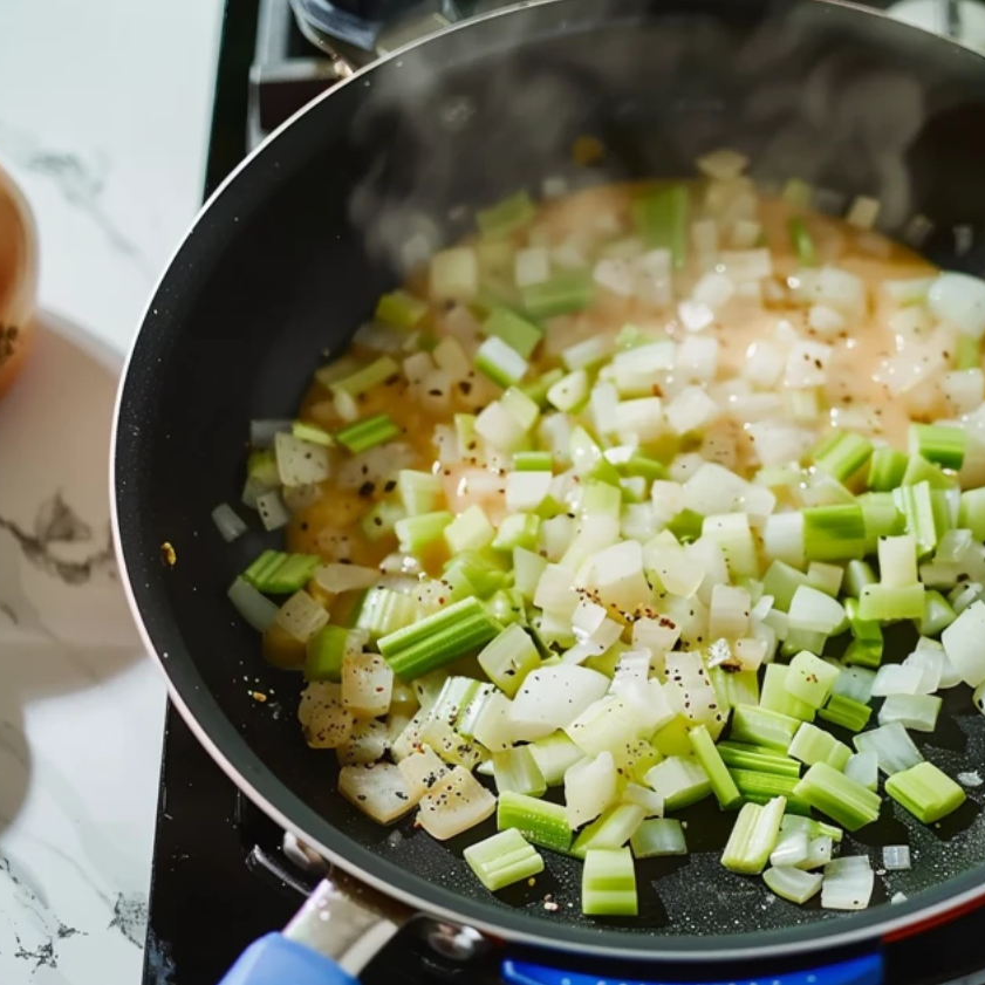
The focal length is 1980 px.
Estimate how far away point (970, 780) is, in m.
0.49
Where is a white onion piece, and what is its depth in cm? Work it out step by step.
Location: (553, 699)
Edges: (513, 723), (597, 672)
Size in the image = √((597 − 513)² + (723 − 672)²) = 98 px
Actual size ≈ 2.4 cm
Distance from the camera = focal length × actual size / size in the image = 1980 × 2.4 / 98 = 48.5 cm
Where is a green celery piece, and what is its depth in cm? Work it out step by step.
Location: (438, 638)
Edges: (388, 661), (490, 616)
Size in the image = √((490 − 388)² + (661 − 616)²) = 111 px
Actual size ≈ 2.8 cm
Distance from the camera = focal length × actual size / size in the image = 1980 × 2.8 / 111 = 49.9 cm
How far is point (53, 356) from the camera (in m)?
0.54
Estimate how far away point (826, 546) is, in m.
0.52
